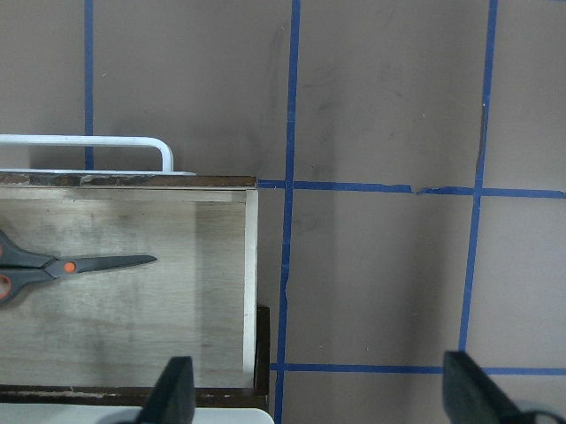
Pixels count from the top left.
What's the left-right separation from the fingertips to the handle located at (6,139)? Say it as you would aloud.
Left: twenty-six centimetres

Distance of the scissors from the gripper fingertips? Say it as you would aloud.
Thirty-four centimetres

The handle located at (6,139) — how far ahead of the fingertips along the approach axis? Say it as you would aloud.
Twenty centimetres

